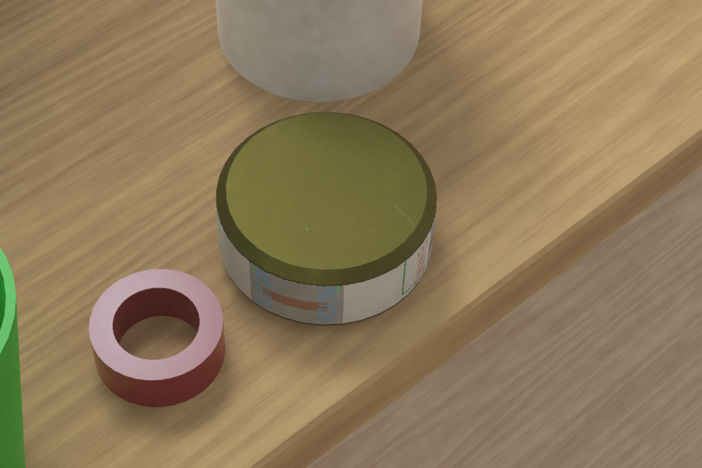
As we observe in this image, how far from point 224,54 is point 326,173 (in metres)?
0.11

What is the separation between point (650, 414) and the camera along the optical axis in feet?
4.57

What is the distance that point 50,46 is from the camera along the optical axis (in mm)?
654

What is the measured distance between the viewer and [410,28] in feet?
2.08

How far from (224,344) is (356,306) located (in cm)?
5.2

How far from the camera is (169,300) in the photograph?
56.0 centimetres

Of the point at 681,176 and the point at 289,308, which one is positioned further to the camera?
the point at 681,176

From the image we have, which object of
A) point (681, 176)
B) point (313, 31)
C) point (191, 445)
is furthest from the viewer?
point (681, 176)

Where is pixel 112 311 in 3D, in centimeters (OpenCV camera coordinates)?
(-8.8, 2.9, 54.7)

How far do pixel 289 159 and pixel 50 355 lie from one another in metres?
0.12

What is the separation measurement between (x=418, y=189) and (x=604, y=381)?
0.89 m

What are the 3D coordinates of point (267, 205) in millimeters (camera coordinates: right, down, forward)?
(-32, -11, 558)

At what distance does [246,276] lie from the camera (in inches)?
21.98

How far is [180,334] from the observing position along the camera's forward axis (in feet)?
1.85

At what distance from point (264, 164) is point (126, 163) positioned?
0.07m

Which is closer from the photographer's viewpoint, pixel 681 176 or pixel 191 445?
pixel 191 445

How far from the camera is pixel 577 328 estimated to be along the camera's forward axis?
1.45 m

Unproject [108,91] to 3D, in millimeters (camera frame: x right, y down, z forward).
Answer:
(-105, -62, 638)

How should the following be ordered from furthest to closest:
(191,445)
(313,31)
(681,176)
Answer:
(681,176)
(313,31)
(191,445)

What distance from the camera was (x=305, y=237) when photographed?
0.55 m

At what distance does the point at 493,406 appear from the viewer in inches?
54.83

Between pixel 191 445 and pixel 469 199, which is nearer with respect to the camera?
pixel 191 445

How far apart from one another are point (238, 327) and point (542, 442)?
2.785 feet
